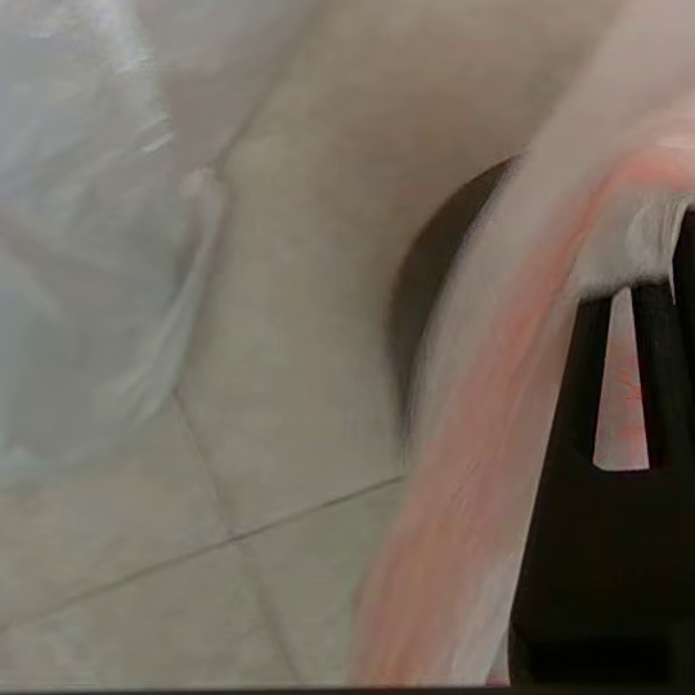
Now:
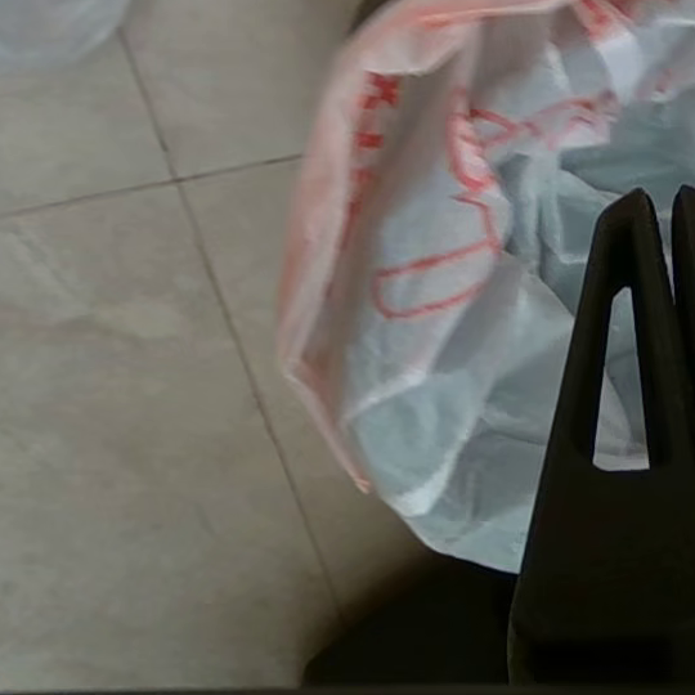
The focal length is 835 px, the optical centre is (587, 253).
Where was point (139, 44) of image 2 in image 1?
[193, 395]
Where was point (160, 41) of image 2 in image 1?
[215, 389]
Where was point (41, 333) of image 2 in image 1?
out of view
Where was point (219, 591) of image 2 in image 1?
out of view
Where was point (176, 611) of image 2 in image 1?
out of view
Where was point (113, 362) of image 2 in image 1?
out of view
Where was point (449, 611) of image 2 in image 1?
out of view
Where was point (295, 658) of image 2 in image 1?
out of view
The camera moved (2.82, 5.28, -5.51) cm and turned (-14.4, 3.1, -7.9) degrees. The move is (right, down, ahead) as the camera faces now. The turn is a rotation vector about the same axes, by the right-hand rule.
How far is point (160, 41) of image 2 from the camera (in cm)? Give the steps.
Same point in image 1: (215, 389)
Lens distortion: small
Corrected for the turn = (215, 389) rotated by (14.4, -3.1, 7.9) degrees = (159, 122)
Parallax in y = 122 - 41 = 81 px
Pixels from centre = 122 - 253 = -131 px
Depth = (focal length × move down - pixels from centre × move ahead) / parallax = (835 × 5.28 - (-131) × (-5.51)) / 81 = (4408.8 - 721.81) / 81 = 3686.99 / 81 = 45.5 cm
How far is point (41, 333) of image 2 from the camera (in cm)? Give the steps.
Same point in image 1: out of view, so can't triangulate
Depth by eye ≈ 50.8 cm
